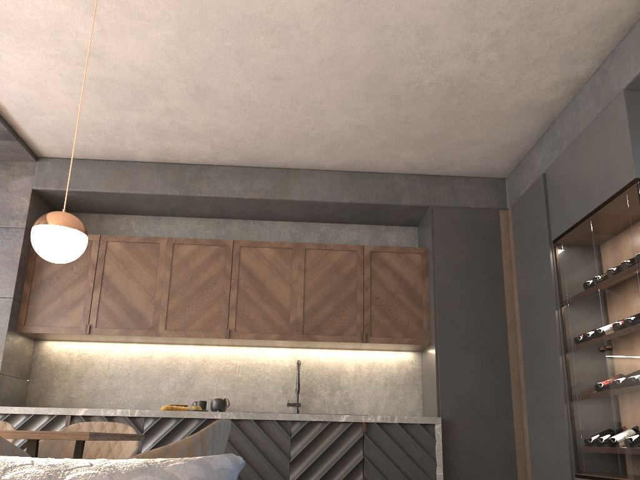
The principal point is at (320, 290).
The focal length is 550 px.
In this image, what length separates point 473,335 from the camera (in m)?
4.51

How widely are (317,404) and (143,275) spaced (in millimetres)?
1849

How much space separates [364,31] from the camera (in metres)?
3.20

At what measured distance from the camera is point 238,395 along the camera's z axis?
477cm

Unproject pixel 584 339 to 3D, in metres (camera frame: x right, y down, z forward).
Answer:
(1.70, 0.32, 3.55)

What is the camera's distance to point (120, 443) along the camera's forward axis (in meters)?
3.01

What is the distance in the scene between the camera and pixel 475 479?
4209 mm

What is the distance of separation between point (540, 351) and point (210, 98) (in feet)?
9.85

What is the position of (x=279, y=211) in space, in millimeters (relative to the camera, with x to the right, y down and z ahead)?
(-365, -716, 4998)

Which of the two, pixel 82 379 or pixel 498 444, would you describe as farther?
pixel 82 379

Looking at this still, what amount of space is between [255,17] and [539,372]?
3093mm

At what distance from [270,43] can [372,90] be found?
0.79m

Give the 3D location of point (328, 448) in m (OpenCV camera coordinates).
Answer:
(0.06, 1.18, 4.13)

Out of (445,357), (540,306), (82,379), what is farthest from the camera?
(82,379)

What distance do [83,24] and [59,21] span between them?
133 mm

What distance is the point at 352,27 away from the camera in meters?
3.18

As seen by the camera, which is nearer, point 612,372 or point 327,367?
point 612,372

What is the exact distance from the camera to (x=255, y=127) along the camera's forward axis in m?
4.21

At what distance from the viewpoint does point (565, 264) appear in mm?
3818

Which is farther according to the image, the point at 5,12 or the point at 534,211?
the point at 534,211

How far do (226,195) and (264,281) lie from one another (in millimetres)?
811

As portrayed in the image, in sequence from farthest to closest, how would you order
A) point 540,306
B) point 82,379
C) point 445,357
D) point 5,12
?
1. point 82,379
2. point 445,357
3. point 540,306
4. point 5,12

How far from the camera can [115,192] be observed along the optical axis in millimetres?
4683
